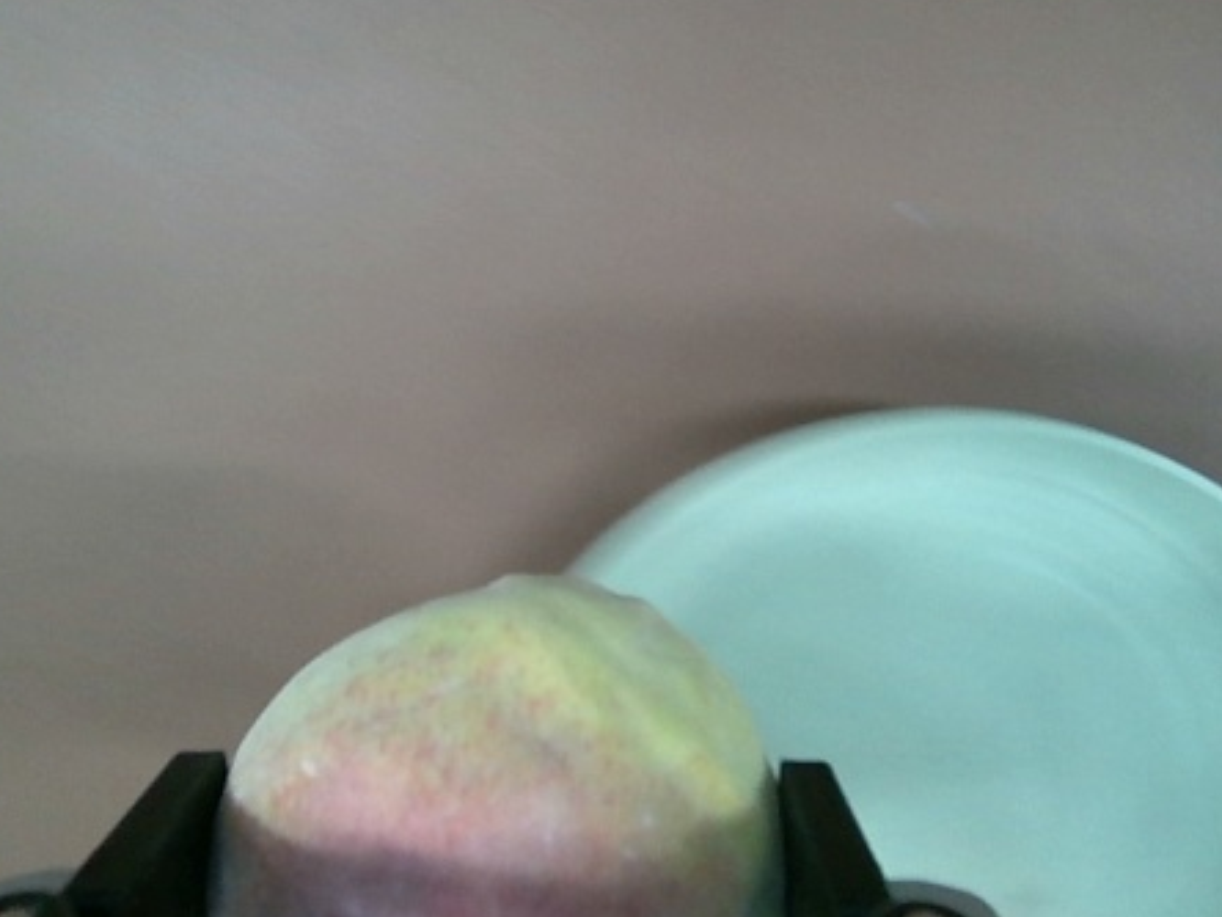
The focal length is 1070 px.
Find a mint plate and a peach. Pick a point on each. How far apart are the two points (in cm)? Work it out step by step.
Mint plate: pixel (1074, 676), depth ~ 27.1 cm
Peach: pixel (496, 802), depth ~ 12.2 cm
Offset across the image ~ 13.8 cm
Depth offset = 27.1 - 12.2 = 14.9 cm
Straight-line distance = sqrt(offset across the image**2 + depth offset**2) = sqrt(13.8**2 + 14.9**2) = 20.3 cm
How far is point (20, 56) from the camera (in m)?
0.266
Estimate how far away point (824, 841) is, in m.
0.126
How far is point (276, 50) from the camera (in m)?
0.263
